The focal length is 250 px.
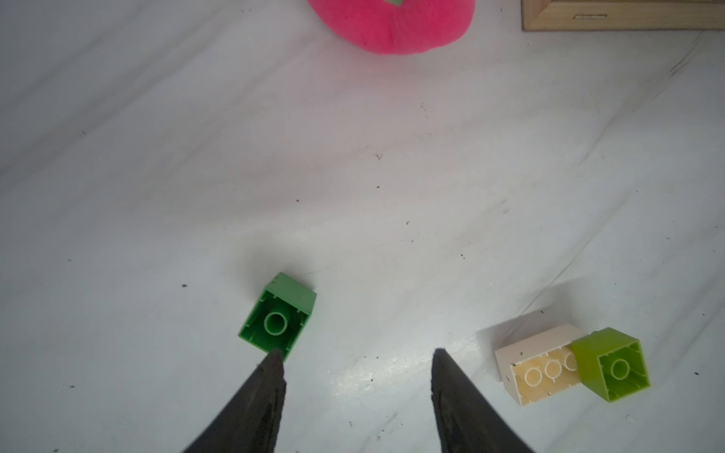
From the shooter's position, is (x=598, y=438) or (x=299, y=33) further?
(x=598, y=438)

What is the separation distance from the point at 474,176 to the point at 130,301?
27.1cm

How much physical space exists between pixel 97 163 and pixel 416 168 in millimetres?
230

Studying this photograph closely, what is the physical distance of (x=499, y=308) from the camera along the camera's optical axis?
204 mm

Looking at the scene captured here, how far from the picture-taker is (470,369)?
0.204m

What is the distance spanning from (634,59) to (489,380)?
27.0 centimetres

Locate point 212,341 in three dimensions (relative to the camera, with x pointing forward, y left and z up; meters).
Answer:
(0.188, 0.109, -0.084)

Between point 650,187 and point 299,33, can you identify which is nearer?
point 299,33

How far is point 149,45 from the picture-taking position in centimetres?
18.0

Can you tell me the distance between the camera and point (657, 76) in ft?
0.680

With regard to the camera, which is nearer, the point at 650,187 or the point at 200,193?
the point at 200,193

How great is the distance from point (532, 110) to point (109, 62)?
314 mm

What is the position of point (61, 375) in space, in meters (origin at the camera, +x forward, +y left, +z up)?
(0.182, 0.214, -0.104)

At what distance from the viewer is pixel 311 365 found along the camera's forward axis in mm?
194

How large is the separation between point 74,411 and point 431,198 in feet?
0.982

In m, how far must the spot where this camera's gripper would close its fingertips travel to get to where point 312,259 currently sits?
0.105

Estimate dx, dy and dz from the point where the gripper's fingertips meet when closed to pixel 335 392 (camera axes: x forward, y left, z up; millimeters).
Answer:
(101, 18, -74)

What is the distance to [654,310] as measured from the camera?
0.214m

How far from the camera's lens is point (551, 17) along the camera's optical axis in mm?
184

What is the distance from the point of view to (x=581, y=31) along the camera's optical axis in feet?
0.660

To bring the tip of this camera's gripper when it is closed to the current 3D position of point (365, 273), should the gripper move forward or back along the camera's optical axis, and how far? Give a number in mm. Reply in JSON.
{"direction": "forward", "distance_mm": 100}

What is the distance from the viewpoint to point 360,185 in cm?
19.3

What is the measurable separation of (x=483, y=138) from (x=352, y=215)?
0.117 metres

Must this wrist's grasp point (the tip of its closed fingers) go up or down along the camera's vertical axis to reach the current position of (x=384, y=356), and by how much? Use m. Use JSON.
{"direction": "down", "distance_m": 0.048}

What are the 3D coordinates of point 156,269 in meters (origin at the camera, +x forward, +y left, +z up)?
(0.184, 0.147, -0.033)
